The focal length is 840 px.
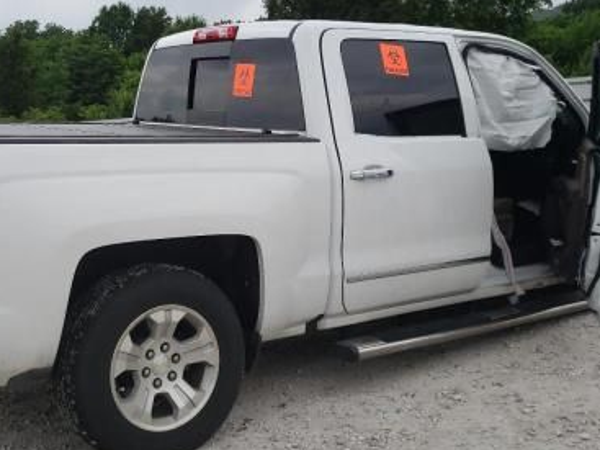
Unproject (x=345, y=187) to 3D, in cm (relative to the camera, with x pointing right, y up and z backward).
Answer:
(22, 18, -406)

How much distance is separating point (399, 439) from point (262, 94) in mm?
1829

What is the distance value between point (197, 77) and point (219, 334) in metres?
1.77

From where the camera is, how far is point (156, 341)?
3469 millimetres

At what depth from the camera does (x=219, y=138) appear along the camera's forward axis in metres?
3.71

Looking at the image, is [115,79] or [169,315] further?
[115,79]

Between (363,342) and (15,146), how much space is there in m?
2.01

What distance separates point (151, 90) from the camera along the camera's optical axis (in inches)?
204

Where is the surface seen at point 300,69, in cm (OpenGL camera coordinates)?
(0, 76, -414)

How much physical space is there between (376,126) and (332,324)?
1022mm

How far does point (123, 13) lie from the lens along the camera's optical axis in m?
64.6

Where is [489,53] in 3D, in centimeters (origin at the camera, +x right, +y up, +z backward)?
(109, 100, -503)

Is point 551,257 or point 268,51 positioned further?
point 551,257

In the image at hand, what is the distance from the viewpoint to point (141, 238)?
3.35 metres

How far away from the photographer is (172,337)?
3.52 m

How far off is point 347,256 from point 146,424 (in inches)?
50.6

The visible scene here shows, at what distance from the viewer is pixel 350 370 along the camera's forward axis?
15.4 feet

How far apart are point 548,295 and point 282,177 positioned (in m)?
2.29

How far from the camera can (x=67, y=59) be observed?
47.4m

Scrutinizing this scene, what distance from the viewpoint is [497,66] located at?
506 centimetres

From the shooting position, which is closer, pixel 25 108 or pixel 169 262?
pixel 169 262

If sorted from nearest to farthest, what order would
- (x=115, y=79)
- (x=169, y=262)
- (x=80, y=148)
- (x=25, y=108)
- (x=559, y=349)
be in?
(x=80, y=148) → (x=169, y=262) → (x=559, y=349) → (x=25, y=108) → (x=115, y=79)

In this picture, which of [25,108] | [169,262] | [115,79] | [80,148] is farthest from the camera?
[115,79]
